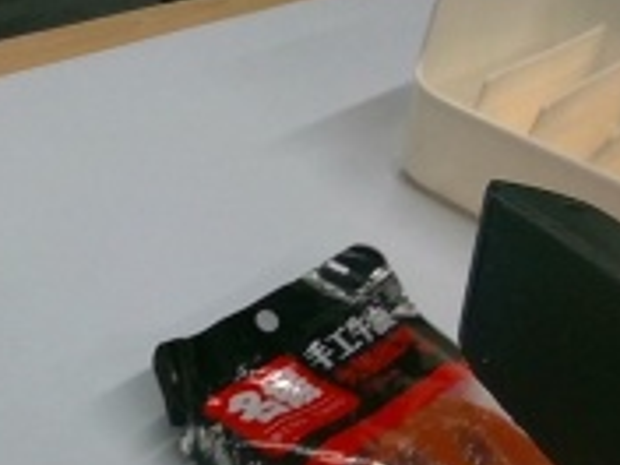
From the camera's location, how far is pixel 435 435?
9.28 inches

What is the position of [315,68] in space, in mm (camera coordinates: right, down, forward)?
(1, -101, 486)

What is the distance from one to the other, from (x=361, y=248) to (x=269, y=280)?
0.04 m

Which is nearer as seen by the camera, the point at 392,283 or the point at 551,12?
the point at 392,283

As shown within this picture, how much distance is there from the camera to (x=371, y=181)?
0.39 meters

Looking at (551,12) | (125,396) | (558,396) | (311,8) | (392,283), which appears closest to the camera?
(558,396)

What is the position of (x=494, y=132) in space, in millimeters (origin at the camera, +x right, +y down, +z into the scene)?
(74, -41, 340)

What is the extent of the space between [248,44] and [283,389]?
1.003 ft

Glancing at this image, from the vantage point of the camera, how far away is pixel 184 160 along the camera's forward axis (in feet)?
1.19

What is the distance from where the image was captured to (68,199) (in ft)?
1.04

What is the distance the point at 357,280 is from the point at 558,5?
0.754 feet

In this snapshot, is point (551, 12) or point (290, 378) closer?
point (290, 378)

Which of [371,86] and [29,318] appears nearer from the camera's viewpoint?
[29,318]

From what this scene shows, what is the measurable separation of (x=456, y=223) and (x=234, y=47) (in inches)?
7.83

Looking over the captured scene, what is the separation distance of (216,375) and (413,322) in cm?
8.5

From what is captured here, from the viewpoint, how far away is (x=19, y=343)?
0.24 meters

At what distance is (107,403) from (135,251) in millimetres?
79

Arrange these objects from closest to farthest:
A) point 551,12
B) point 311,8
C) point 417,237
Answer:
1. point 417,237
2. point 551,12
3. point 311,8

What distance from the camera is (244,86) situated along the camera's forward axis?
44.2cm

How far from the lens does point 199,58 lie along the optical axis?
463 mm

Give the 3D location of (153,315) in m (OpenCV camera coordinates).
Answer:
(-0.057, 0.030, 0.273)

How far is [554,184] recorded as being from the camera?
0.33 m

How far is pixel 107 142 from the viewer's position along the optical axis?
360 millimetres
